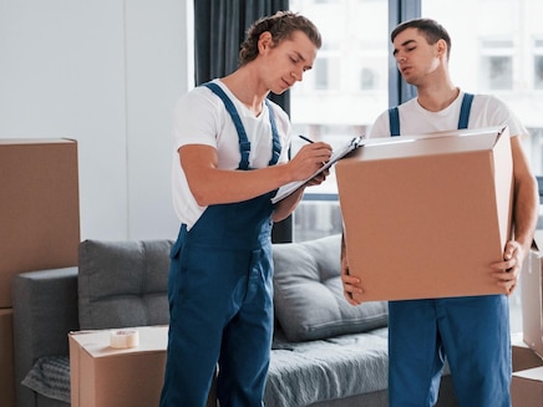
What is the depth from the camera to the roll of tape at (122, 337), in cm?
258.4
